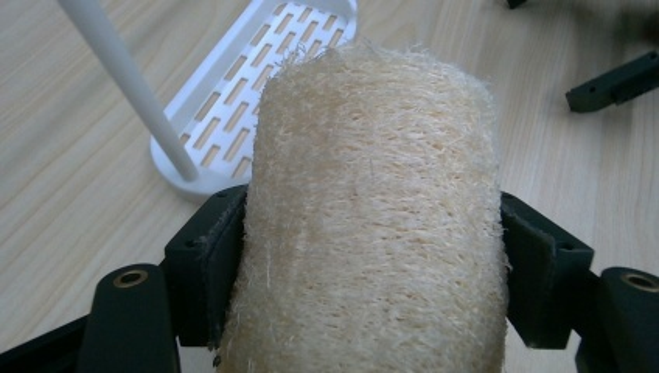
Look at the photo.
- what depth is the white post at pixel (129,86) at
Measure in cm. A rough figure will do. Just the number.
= 10
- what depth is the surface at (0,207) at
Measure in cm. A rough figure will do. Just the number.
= 16
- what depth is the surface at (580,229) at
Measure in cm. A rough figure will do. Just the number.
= 17
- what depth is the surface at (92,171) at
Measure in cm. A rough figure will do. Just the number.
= 17
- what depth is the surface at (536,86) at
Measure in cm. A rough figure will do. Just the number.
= 21
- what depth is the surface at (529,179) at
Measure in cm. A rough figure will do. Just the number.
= 18
